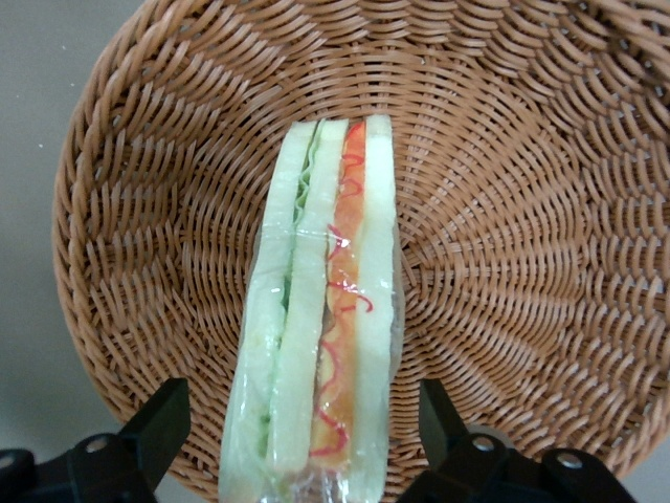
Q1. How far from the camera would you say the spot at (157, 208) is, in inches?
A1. Roughly 8.1 inches from the viewpoint.

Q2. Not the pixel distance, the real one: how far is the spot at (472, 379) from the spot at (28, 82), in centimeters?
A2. Best guess: 29.0 centimeters.

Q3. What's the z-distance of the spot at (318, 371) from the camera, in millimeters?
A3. That's 127 millimeters.

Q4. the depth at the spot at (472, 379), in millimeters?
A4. It's about 232 millimeters away.

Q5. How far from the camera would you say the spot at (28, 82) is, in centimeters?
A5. Depth: 21.2 centimeters.

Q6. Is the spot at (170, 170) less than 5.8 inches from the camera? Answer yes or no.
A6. no

